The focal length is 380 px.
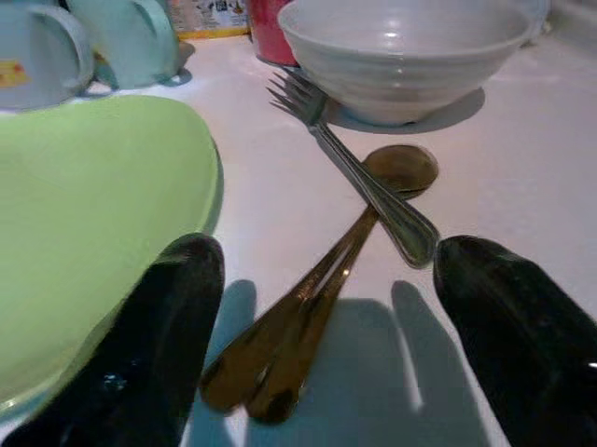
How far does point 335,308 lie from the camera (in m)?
0.15

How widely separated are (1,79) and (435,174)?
299 millimetres

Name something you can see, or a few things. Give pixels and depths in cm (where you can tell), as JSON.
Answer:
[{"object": "steel fork", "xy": [358, 171], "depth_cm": 21.0}, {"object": "white bowl", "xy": [402, 51]}, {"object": "brass-coloured spoon", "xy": [323, 278], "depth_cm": 16.2}]

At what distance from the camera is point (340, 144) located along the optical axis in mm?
232

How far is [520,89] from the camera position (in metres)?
0.30

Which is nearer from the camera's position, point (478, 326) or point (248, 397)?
point (478, 326)

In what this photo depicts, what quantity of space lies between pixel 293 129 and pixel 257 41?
0.421 ft

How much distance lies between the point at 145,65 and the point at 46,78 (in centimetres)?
7.1

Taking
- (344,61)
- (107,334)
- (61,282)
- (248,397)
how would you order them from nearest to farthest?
1. (107,334)
2. (248,397)
3. (61,282)
4. (344,61)

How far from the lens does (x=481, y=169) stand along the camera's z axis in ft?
0.72

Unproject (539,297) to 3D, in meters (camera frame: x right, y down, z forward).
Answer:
(0.043, 0.014, 0.067)

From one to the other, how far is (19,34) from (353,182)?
25.0cm

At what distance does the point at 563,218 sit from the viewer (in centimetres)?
19.0

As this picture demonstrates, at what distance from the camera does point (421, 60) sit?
0.584 ft

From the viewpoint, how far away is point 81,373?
0.06m

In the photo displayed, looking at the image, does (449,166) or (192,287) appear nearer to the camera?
(192,287)

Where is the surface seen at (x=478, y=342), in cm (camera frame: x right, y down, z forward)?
(3.9, 2.7, 8.2)

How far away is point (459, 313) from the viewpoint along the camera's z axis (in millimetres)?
92
